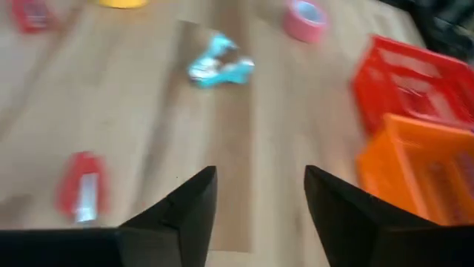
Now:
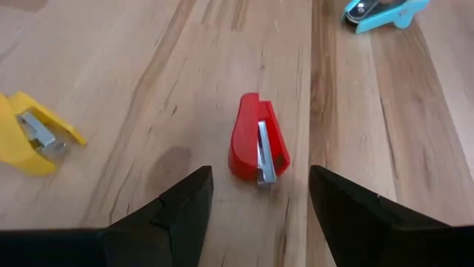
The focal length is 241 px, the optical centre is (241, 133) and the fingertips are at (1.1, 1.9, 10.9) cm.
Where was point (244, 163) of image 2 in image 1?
[65, 210]
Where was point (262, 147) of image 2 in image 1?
[82, 195]
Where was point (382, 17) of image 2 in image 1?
[218, 77]
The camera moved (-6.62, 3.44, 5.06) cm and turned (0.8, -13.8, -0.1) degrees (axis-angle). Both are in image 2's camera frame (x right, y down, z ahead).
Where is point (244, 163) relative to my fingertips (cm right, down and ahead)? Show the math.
In image 1: (65, 210)
Lens distortion: small
Without the rotation = (65, 210) rotated by (-0.8, 13.8, 0.1) degrees = (141, 203)
Parallax in x = 141 - 244 = -103 px
Pixels from centre = 141 - 241 = -100 px
Depth = (focal length * move right - pixels from centre * move ahead) / parallax = (241 * (-6.62) - (-100) * 5.06) / (-103) = (-1595.42 - (-506)) / (-103) = -1089.42 / (-103) = 10.6 cm
Right of the camera = (x - centre x) * depth / focal length = (244 - 241) * 10.6 / 241 = 0.1 cm
Down from the camera = (y - centre y) * depth / focal length = (163 - 133) * 10.6 / 241 = 1.3 cm
Offset = (right, down, depth) - fingertips = (0.1, 1.3, 10.6) - (1.1, 1.9, 10.9) = (-1.0, -0.6, -0.3) cm
Is that point where the fingertips would close? yes
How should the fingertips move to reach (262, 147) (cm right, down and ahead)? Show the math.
In image 1: (82, 195)
Lens distortion: small
Without the rotation = (82, 195) rotated by (-0.8, 13.8, 0.1) degrees = (155, 191)
Parallax in x = 155 - 262 = -107 px
Pixels from centre = 155 - 241 = -86 px
Depth = (focal length * move right - pixels from centre * move ahead) / parallax = (241 * (-6.62) - (-86) * 5.06) / (-107) = (-1595.42 - (-435.16)) / (-107) = -1160.26 / (-107) = 10.8 cm
Right of the camera = (x - centre x) * depth / focal length = (262 - 241) * 10.8 / 241 = 0.9 cm
Down from the camera = (y - centre y) * depth / focal length = (147 - 133) * 10.8 / 241 = 0.6 cm
Offset = (right, down, depth) - fingertips = (0.9, 0.6, 10.8) - (1.1, 1.9, 10.9) = (-0.2, -1.3, -0.1) cm
Is that point where the fingertips would close? maybe
